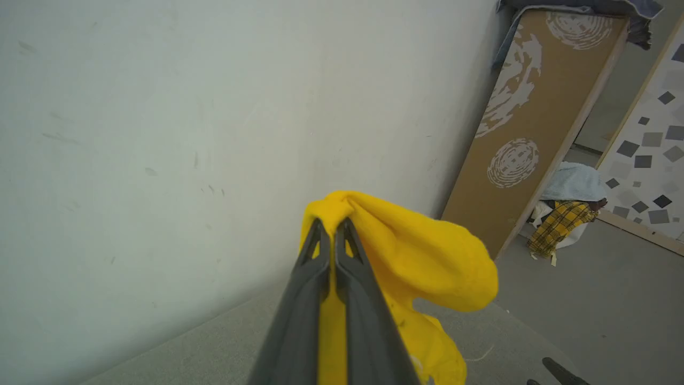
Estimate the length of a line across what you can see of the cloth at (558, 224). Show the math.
Physical size ≈ 32.3 cm
Edges: (530, 250), (584, 202)
Size in the image = √((584 − 530)² + (250 − 202)²) = 72 px
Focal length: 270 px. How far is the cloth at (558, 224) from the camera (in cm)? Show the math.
Depth = focal length × physical size ÷ size in the image = 270 × 32.3 ÷ 72 = 121.1 cm
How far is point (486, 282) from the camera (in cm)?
12.4
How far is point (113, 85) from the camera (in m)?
0.31
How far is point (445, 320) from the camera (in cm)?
50.5
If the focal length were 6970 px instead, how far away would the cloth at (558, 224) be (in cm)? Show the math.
Depth = focal length × physical size ÷ size in the image = 6970 × 32.3 ÷ 72 = 3126.8 cm
